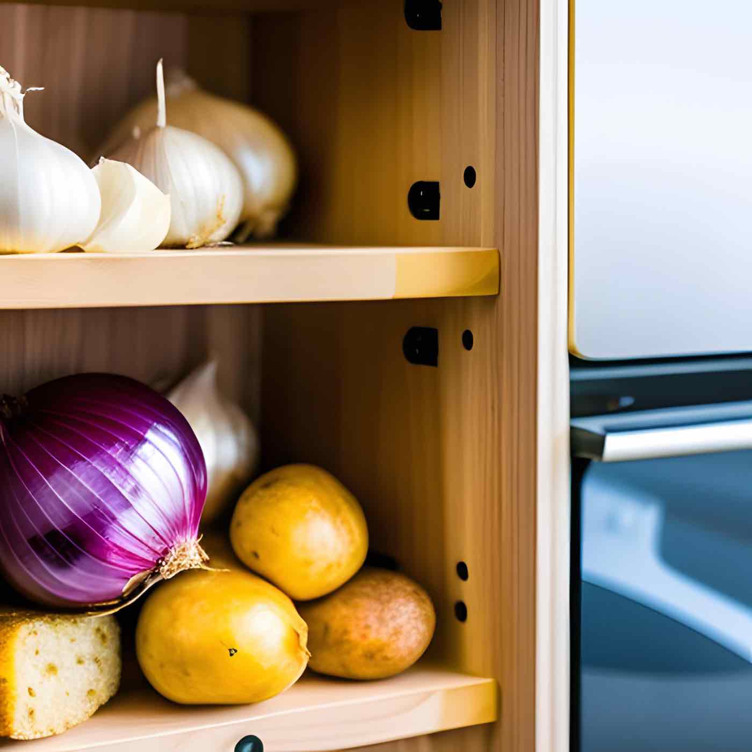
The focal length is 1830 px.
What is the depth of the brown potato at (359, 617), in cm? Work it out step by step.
Endpoints: (300, 613), (435, 613)
Actual size ≈ 5.7 cm
Apparent size = 435 − 300 = 135 px
Depth = focal length × actual size ÷ apparent size = 1830 × 5.7 ÷ 135 = 77.3 cm
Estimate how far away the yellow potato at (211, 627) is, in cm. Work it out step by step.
Endpoints: (135, 629), (307, 629)
Actual size ≈ 6.9 cm
Apparent size = 307 − 135 = 172 px
Depth = focal length × actual size ÷ apparent size = 1830 × 6.9 ÷ 172 = 73.4 cm
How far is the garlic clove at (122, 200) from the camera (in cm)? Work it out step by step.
Endpoints: (125, 163), (125, 254)
Actual size ≈ 3.5 cm
Apparent size = 254 − 163 = 91 px
Depth = focal length × actual size ÷ apparent size = 1830 × 3.5 ÷ 91 = 70.4 cm
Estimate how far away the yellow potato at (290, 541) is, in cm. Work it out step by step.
Endpoints: (251, 483), (349, 580)
Actual size ≈ 5.8 cm
Apparent size = √((349 − 251)² + (580 − 483)²) = 138 px
Depth = focal length × actual size ÷ apparent size = 1830 × 5.8 ÷ 138 = 76.9 cm
